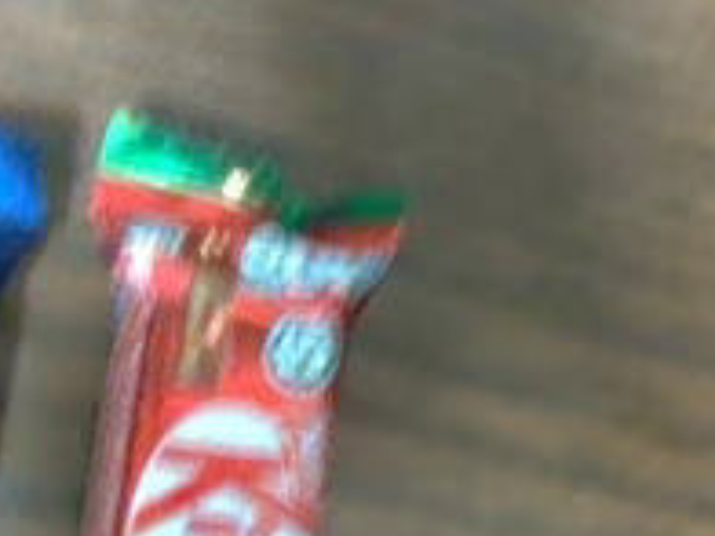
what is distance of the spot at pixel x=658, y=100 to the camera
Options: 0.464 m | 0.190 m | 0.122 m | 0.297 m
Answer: 0.190 m
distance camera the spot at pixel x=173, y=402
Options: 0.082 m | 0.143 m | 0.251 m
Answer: 0.143 m
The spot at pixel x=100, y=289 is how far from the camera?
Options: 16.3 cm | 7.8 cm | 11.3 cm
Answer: 16.3 cm
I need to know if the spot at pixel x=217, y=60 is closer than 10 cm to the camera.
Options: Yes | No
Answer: No
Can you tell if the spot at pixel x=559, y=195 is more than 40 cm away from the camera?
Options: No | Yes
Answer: No
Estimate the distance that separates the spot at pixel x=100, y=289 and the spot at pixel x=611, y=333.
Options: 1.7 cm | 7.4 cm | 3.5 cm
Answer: 7.4 cm
